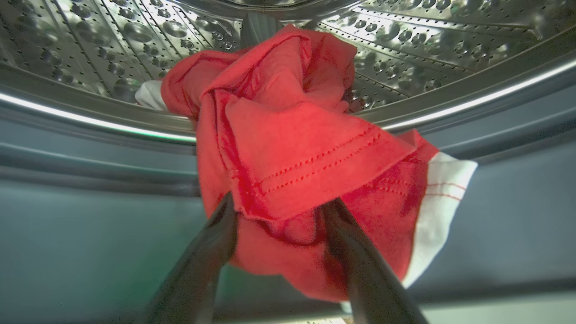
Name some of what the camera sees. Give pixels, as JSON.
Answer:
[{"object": "perforated steel drum", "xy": [89, 35]}]

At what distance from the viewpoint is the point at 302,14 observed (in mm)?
318
